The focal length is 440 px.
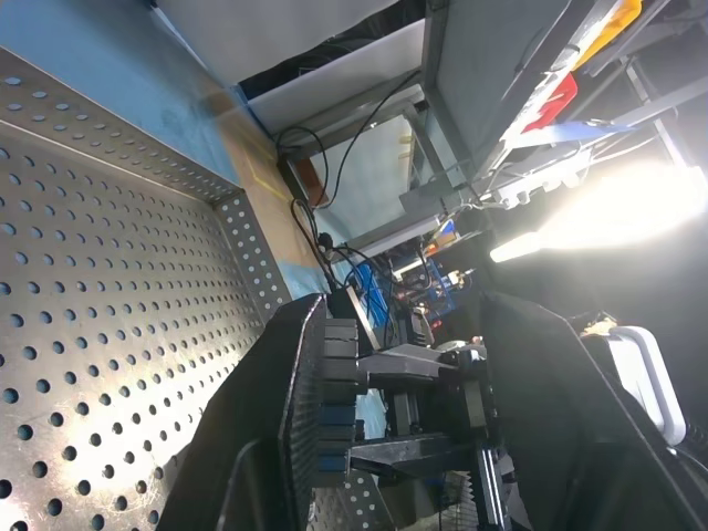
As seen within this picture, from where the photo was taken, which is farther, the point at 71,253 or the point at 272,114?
the point at 272,114

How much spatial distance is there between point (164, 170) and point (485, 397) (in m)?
0.286

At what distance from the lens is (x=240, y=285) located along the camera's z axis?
0.437 metres

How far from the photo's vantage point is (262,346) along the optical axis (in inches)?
2.90

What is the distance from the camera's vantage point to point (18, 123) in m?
0.216

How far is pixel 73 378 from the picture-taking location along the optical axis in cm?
18.8

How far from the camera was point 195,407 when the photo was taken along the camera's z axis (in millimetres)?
265

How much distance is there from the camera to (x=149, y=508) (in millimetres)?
197

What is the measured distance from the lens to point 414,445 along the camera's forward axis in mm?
152

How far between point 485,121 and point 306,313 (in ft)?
2.560

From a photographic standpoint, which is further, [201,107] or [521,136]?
[521,136]

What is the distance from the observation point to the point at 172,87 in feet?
1.640

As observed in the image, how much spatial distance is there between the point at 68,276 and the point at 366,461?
0.557 ft

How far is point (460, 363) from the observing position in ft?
0.630

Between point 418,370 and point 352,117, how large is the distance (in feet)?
3.283

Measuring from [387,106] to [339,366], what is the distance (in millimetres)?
1090

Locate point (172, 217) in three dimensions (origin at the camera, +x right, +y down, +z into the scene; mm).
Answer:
(-148, -40, 352)

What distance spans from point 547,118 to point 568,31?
376mm

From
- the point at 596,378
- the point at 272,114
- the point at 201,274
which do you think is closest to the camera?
the point at 596,378

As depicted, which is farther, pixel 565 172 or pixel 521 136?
pixel 565 172

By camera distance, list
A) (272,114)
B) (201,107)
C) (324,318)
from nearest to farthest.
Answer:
(324,318) < (201,107) < (272,114)

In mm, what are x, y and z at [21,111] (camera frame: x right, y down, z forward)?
(-163, -76, 211)

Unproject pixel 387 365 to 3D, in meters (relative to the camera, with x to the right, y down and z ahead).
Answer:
(0.012, 0.037, 0.160)
